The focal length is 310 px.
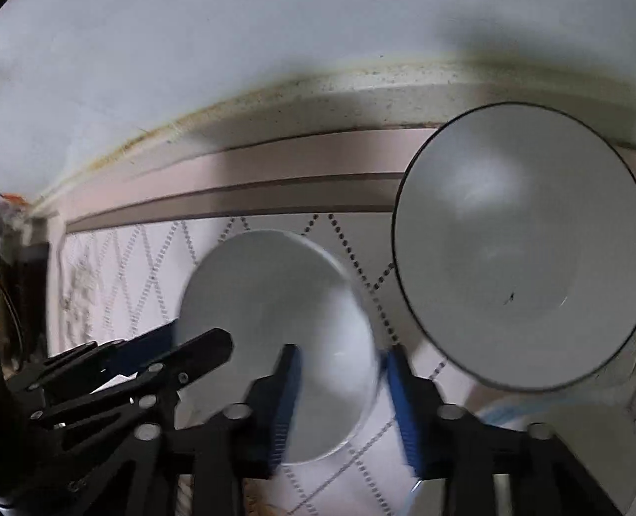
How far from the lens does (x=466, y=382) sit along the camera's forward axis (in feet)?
0.512

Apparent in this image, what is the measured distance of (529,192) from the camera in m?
0.143

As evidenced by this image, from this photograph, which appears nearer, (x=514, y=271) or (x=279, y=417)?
(x=279, y=417)

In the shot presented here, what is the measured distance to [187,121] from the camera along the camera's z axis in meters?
0.196

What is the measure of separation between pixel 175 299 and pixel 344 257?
6.42 inches

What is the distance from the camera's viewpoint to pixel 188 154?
24.0 centimetres

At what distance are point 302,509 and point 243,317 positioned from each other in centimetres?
17.1

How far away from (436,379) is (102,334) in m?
0.388

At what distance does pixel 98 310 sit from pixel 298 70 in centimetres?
37.3

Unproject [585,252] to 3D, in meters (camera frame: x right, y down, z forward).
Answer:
(0.157, -0.006, 0.129)

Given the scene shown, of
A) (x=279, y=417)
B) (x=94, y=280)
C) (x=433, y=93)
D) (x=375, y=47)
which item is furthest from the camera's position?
(x=94, y=280)

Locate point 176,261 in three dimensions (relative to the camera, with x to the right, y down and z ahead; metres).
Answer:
(-0.128, 0.002, 0.257)

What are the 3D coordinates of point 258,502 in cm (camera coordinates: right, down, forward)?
(-5.9, 22.0, 20.8)

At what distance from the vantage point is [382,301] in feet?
0.593

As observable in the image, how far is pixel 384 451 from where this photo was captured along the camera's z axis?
0.558 ft

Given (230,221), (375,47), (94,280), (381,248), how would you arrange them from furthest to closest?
1. (94,280)
2. (230,221)
3. (381,248)
4. (375,47)

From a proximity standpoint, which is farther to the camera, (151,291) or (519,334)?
(151,291)

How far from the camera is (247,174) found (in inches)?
8.87

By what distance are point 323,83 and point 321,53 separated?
25 millimetres

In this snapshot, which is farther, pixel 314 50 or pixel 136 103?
pixel 136 103

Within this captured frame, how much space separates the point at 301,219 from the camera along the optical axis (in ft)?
0.683

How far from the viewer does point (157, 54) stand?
0.120 meters

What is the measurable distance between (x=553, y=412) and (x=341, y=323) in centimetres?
15.1
